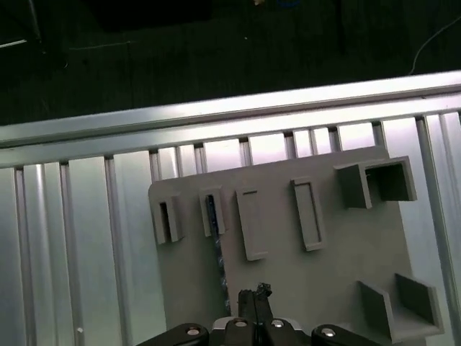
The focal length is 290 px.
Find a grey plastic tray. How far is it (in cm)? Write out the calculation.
Pixel: (311, 227)
Edges: (162, 279), (406, 244)
Span in pixels = sqrt((406 - 162)**2 + (279 - 244)**2) = 246 px
Real span ~ 20.6 cm
Distance = focal length * real span / span in pixels = 290 * 20.6 / 246 = 24.3 cm
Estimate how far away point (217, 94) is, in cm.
105.3
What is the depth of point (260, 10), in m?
1.078
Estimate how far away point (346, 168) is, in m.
0.223
